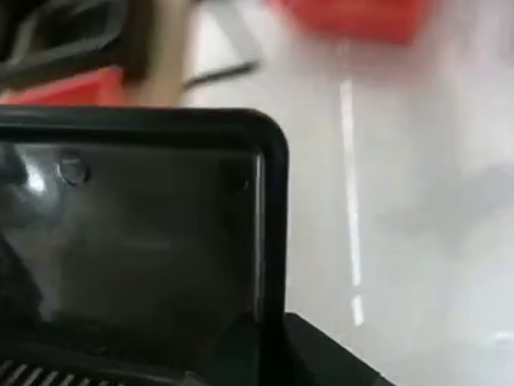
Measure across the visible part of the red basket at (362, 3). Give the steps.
Real size ≈ 13.6 cm
Edges: (283, 7), (428, 7)
Size in pixels = 428 - 283 = 145 px
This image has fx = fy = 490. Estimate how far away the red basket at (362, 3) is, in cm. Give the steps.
Depth = focal length · real size / size in pixels = 490 · 13.6 / 145 = 46.0 cm
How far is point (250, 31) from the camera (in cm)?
54.6
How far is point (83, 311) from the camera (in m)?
0.18
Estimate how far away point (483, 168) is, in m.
0.40
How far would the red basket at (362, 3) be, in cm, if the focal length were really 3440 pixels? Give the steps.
Depth = focal length · real size / size in pixels = 3440 · 13.6 / 145 = 322.6 cm
